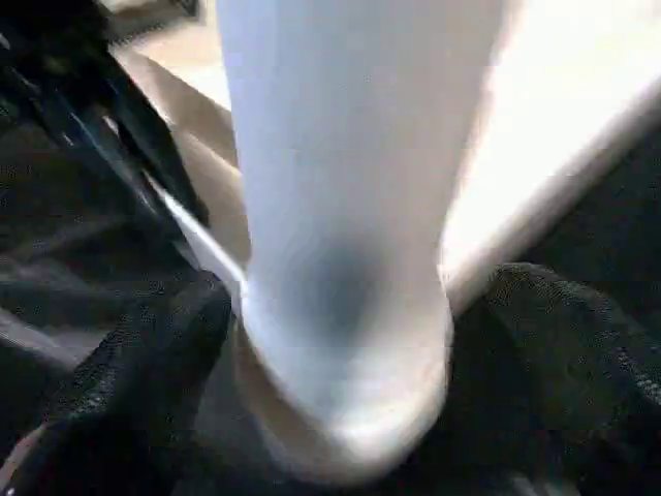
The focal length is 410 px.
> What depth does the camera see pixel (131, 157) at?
199 millimetres
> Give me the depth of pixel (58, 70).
201 millimetres
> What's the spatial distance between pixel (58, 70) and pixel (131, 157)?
59 millimetres
